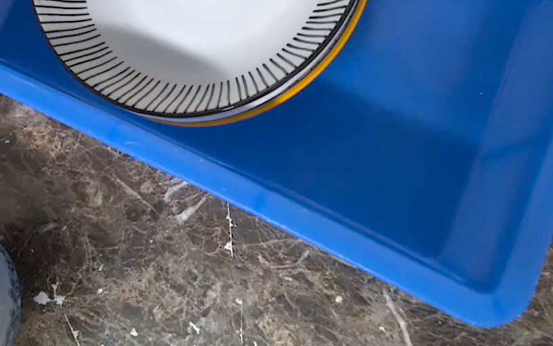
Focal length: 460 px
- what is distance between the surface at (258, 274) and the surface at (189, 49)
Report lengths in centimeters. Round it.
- 13 centimeters
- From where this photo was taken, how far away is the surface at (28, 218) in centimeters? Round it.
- 31 centimeters
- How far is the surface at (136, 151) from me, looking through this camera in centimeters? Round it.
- 20 centimeters
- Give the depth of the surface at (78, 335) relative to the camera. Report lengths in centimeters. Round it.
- 30 centimeters
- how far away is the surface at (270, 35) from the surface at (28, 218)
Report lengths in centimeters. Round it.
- 20 centimeters
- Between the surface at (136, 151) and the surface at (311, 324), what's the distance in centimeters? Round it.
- 15 centimeters
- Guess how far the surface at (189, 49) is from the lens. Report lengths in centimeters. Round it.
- 27 centimeters
